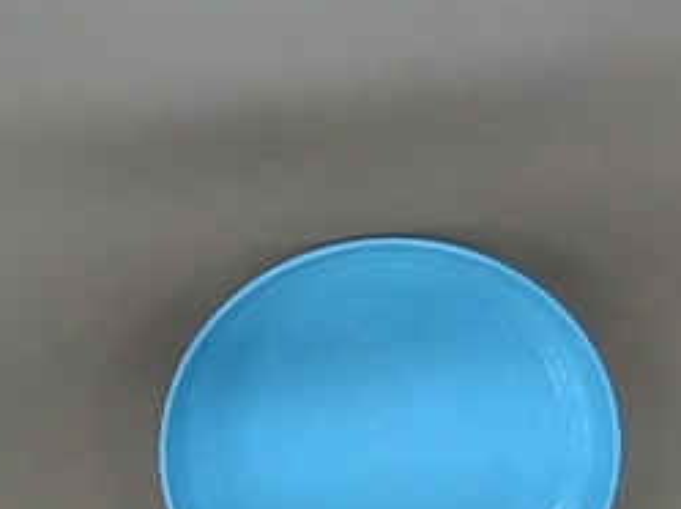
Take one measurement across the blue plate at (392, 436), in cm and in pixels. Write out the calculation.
True size: about 19.5 cm
Edge pixels: (162, 448), (619, 448)
Apparent size = 619 - 162 = 457 px
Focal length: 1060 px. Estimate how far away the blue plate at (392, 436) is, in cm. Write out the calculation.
Depth = focal length * true size / apparent size = 1060 * 19.5 / 457 = 45.2 cm
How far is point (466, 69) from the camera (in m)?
0.440
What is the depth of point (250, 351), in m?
0.459
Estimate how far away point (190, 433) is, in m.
0.456
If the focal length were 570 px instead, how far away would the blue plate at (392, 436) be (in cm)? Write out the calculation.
Depth = focal length * true size / apparent size = 570 * 19.5 / 457 = 24.3 cm
